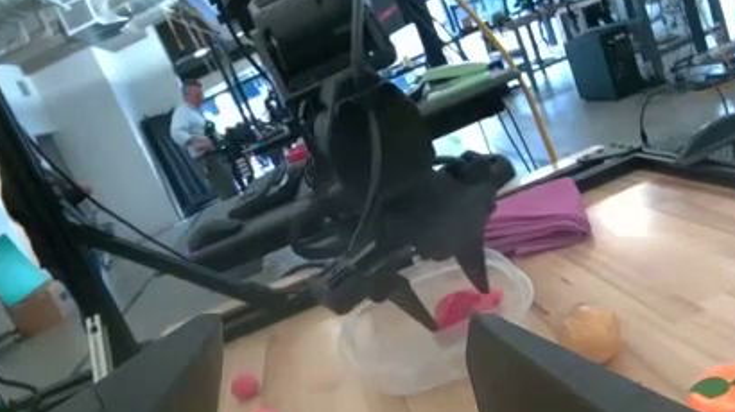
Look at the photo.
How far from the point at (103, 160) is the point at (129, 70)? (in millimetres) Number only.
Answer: 816
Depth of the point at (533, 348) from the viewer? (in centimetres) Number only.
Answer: 9.0
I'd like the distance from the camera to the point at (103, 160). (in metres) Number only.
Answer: 4.847
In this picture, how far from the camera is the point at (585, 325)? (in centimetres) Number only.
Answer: 43.7
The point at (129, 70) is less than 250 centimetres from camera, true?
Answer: nope
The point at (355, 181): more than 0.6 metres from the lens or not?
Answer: nope
